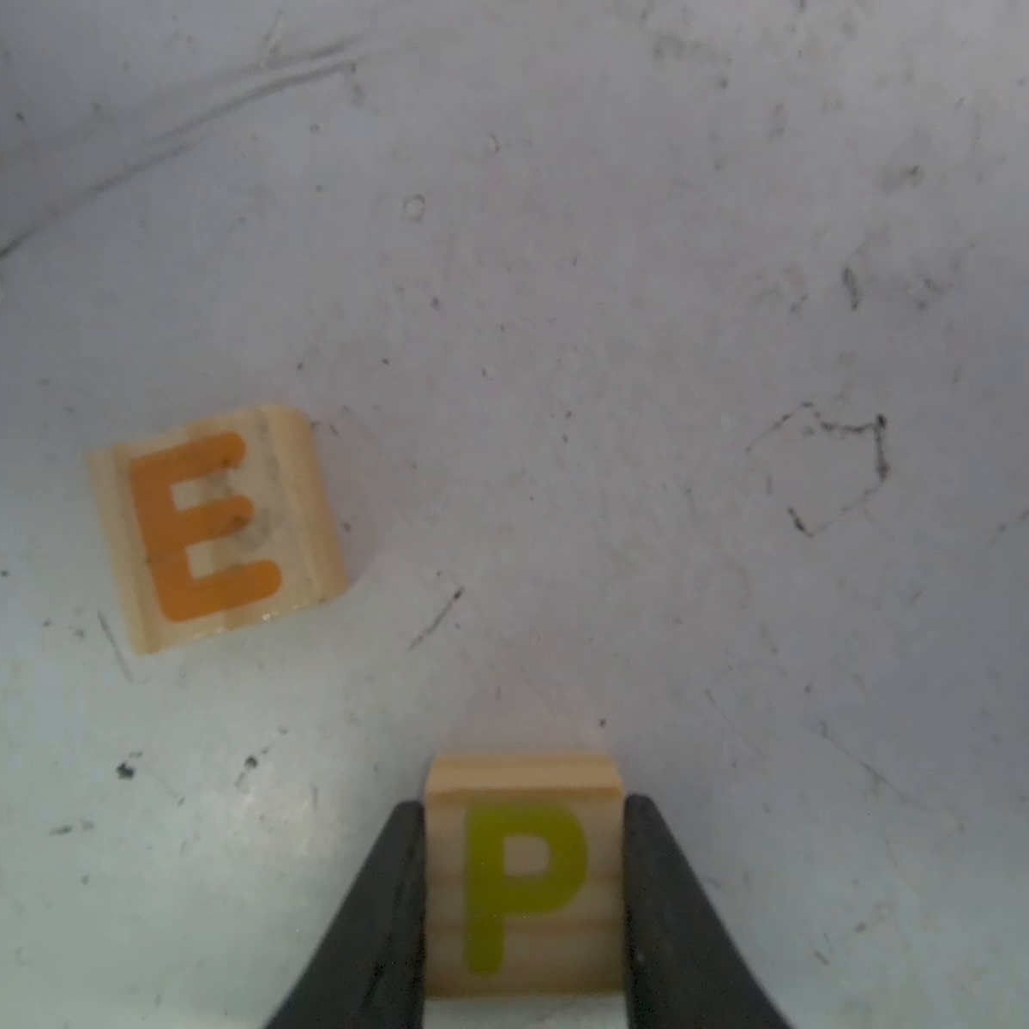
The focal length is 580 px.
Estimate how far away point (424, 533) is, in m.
0.101
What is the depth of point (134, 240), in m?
0.102
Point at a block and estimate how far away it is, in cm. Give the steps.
Pixel: (526, 909)
Opposite edges: (427, 875), (621, 874)
Apparent span = sqrt((621 - 427)^2 + (875 - 874)^2) = 194 px
Physical span: about 2.8 cm
Depth = focal length * physical span / apparent span = 580 * 2.8 / 194 = 8.4 cm
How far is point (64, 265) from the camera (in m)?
0.101
